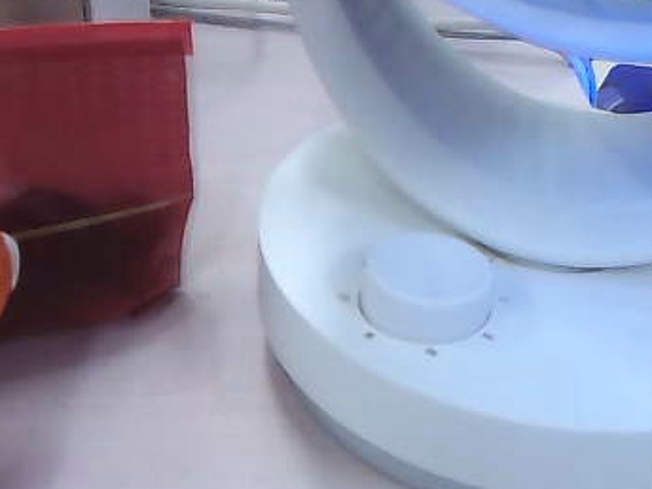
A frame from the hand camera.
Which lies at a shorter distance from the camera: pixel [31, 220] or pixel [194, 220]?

Pixel [31, 220].

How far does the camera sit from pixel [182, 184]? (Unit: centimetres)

32.2 cm.

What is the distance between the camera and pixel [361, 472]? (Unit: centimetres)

26.6 cm.

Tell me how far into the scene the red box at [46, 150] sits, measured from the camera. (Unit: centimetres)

29.7 cm.

